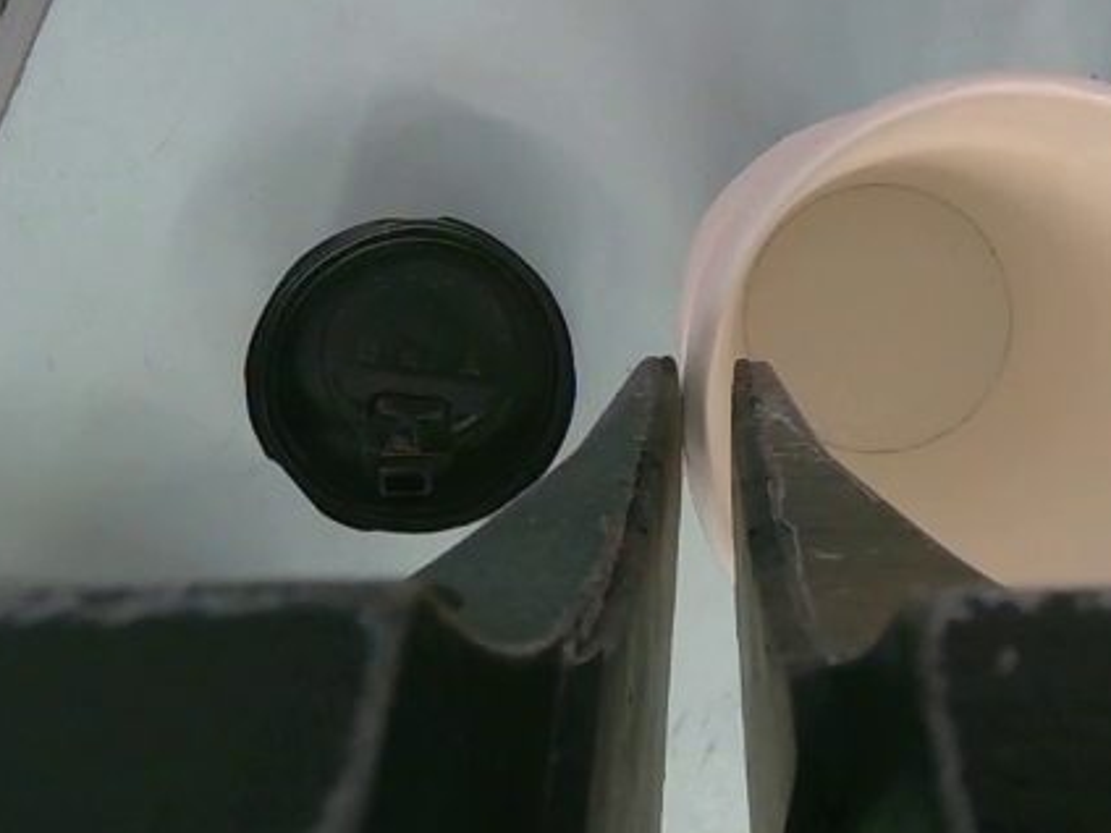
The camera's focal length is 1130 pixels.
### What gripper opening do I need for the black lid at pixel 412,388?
9.4 cm

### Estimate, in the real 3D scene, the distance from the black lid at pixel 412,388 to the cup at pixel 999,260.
19.3 cm

